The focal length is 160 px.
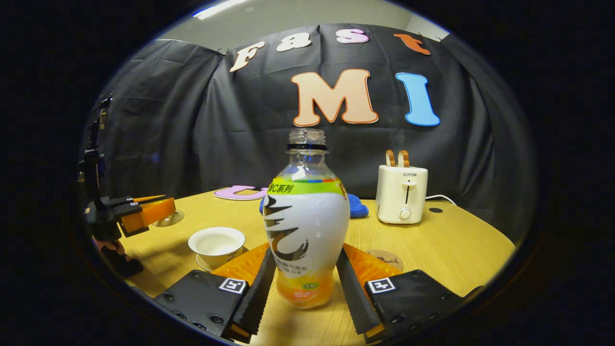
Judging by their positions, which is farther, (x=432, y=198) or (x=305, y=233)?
(x=432, y=198)

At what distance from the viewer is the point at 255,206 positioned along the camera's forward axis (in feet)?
1.910

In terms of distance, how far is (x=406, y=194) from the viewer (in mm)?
354

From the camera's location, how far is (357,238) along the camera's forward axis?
1.067 ft

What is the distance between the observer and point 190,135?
861mm

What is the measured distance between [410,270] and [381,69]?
95.9 centimetres

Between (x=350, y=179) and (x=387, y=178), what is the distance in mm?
353

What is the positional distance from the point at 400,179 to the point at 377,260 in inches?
13.40

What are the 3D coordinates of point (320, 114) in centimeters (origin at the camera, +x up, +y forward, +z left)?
(35.2, 70.5, -6.5)

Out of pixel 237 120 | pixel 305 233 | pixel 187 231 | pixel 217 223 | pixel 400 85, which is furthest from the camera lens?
pixel 237 120

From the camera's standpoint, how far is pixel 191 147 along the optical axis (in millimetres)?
887

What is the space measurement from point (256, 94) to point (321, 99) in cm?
45.0

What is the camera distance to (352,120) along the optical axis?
2.213ft

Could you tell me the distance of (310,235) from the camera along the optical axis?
0.087m

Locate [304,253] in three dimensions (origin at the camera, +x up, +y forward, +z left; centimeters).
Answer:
(-5.7, 9.0, 0.2)

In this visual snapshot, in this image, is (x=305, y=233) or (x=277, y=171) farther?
(x=277, y=171)

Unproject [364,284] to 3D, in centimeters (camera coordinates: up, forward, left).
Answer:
(-7.5, 6.8, -3.5)

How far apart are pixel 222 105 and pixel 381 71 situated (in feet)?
3.582

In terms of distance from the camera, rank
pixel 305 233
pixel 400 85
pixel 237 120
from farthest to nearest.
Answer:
1. pixel 237 120
2. pixel 400 85
3. pixel 305 233

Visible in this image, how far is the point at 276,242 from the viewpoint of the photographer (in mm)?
95

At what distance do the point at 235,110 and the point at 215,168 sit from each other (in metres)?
0.482

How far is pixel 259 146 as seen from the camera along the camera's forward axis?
2.930 ft

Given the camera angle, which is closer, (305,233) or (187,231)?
(305,233)
